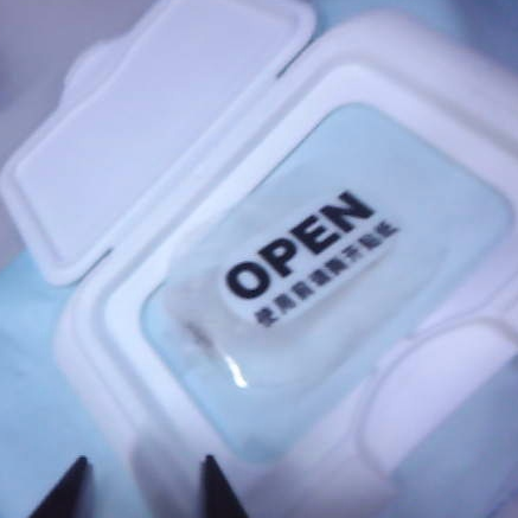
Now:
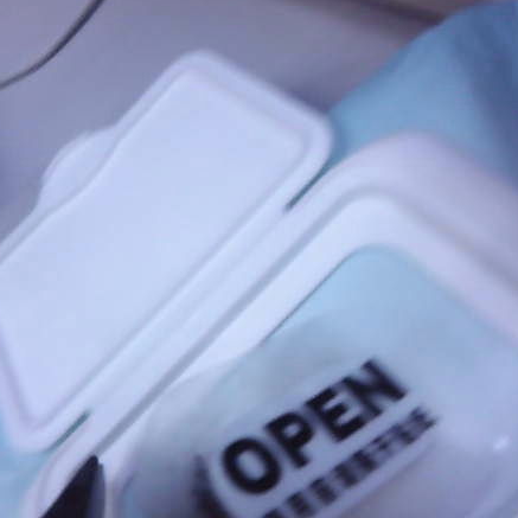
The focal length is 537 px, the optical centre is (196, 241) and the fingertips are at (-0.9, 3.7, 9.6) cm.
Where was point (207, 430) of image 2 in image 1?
[212, 260]
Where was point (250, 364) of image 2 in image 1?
[247, 203]
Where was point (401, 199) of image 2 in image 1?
[375, 62]
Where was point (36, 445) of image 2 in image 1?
[68, 278]
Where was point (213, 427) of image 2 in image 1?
[218, 257]
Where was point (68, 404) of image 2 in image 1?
[93, 246]
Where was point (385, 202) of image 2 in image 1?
[361, 66]
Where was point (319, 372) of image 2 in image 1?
[303, 206]
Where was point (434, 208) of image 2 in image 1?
[402, 68]
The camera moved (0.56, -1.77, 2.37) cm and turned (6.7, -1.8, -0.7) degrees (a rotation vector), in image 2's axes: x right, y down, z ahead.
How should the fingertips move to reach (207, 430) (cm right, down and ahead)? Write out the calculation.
In image 1: (212, 260)
Lens distortion: small
Corrected for the turn = (212, 260) rotated by (-6.7, 1.8, 0.7) degrees = (229, 324)
Disparity in y = 324 − 430 = -106 px
Pixels from centre = 324 − 241 = 83 px
Depth = (focal length × move down − pixels from centre × move ahead) / disparity = (537 × (-1.77) − 83 × 2.37) / (-106) = (-950.49 − 196.71) / (-106) = -1147.2 / (-106) = 10.8 cm
Right of the camera = (x − centre x) × depth / focal length = (207 − 196) × 10.8 / 537 = 0.2 cm
Down from the camera = (y − centre y) × depth / focal length = (430 − 241) × 10.8 / 537 = 3.8 cm
Offset = (right, down, depth) − fingertips = (0.2, 3.8, 10.8) − (-0.9, 3.7, 9.6) = (1.1, 0.1, 1.2) cm
Between the fingers? maybe
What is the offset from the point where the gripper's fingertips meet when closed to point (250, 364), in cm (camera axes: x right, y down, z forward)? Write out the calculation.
In image 1: (247, 203)
Lens distortion: small
Corrected for the turn = (247, 203) rotated by (-6.7, 1.8, 0.7) degrees = (264, 267)
Disparity in y = 267 − 364 = -97 px
Pixels from centre = 267 − 241 = 26 px
Depth = (focal length × move down − pixels from centre × move ahead) / disparity = (537 × (-1.77) − 26 × 2.37) / (-97) = (-950.49 − 61.62) / (-97) = -1012.11 / (-97) = 10.4 cm
Right of the camera = (x − centre x) × depth / focal length = (250 − 196) × 10.4 / 537 = 1.0 cm
Down from the camera = (y − centre y) × depth / focal length = (364 − 241) × 10.4 / 537 = 2.4 cm
Offset = (right, down, depth) − fingertips = (1.0, 2.4, 10.4) − (-0.9, 3.7, 9.6) = (1.9, -1.3, 0.8) cm
Between the fingers? maybe
